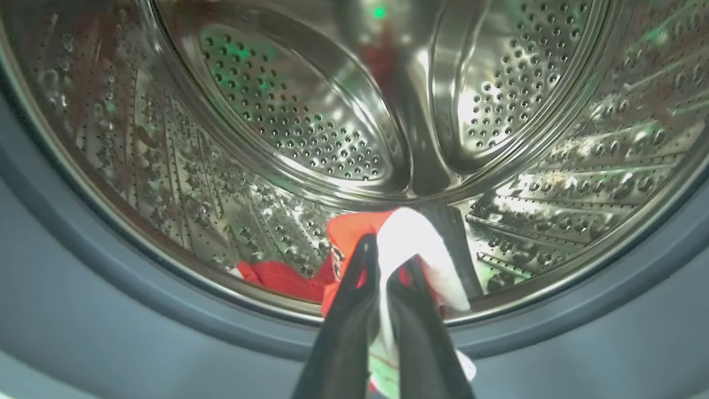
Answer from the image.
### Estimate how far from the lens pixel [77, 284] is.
16.7cm

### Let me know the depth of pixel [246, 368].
19.8cm

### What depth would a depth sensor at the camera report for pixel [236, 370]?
19.5cm

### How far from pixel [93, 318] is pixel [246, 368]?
8.0cm

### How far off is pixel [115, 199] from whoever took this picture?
20.3cm

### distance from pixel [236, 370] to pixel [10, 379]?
9.5cm

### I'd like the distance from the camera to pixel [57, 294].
15.7cm

